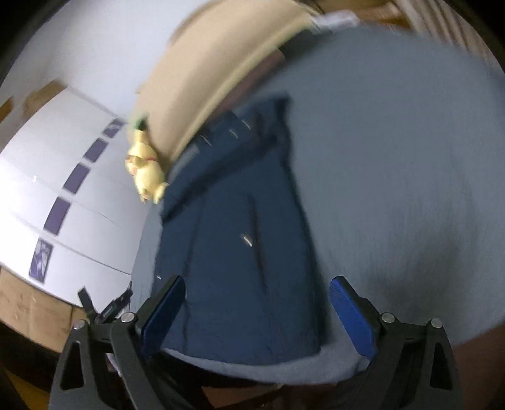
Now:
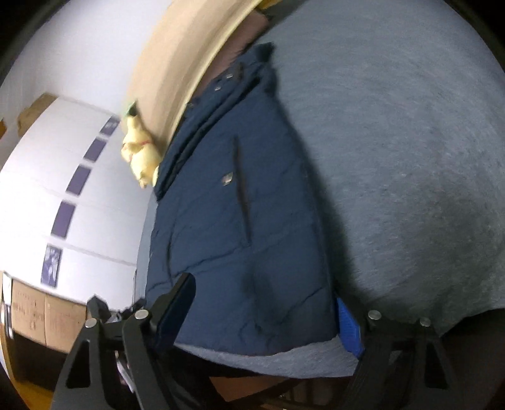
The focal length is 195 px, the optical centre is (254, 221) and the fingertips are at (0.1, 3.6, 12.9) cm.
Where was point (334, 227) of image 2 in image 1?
[326, 280]
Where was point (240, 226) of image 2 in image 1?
[256, 278]
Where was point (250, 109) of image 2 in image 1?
[266, 173]
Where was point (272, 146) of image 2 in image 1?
[285, 222]
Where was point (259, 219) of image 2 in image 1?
[271, 276]
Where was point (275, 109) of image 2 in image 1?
[288, 185]
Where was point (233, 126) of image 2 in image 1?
[249, 185]
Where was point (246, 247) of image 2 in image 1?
[261, 294]
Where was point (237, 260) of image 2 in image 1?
[253, 300]
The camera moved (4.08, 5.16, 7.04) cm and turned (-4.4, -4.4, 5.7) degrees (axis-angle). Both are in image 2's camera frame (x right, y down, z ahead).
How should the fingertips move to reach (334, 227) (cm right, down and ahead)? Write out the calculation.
Same point in image 1: (326, 280)
Lens distortion: too large to triangulate
Depth by eye ≈ 13.1 cm
Right of the camera ≈ 5.7 cm
Down from the camera ≈ 0.4 cm
Offset = (right, down, depth) − fingertips = (5.7, 0.4, 13.1) − (0.1, 3.6, 12.9) = (5.6, -3.2, 0.2) cm
Would closing now pinch that exact spot? no
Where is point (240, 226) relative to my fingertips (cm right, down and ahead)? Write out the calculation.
Same point in image 1: (256, 278)
Lens distortion: small
Without the rotation = (256, 278) rotated by (4.4, 4.4, -5.7) degrees = (276, 261)
Parallax in x = 276 − 240 = 36 px
Pixels from centre = 276 − 254 = 22 px
Depth = (focal length × move right − pixels from centre × move ahead) / parallax = (195 × 4.08 − 22 × 7.04) / 36 = (795.6 − 154.88) / 36 = 640.72 / 36 = 17.8 cm
Right of the camera = (x − centre x) × depth / focal length = (240 − 254) × 17.8 / 195 = -1.3 cm
Down from the camera = (y − centre y) × depth / focal length = (226 − 221) × 17.8 / 195 = 0.5 cm
Offset = (right, down, depth) − fingertips = (-1.3, 0.5, 17.8) − (0.1, 3.6, 12.9) = (-1.4, -3.1, 4.9) cm
Would closing now pinch that exact spot? no
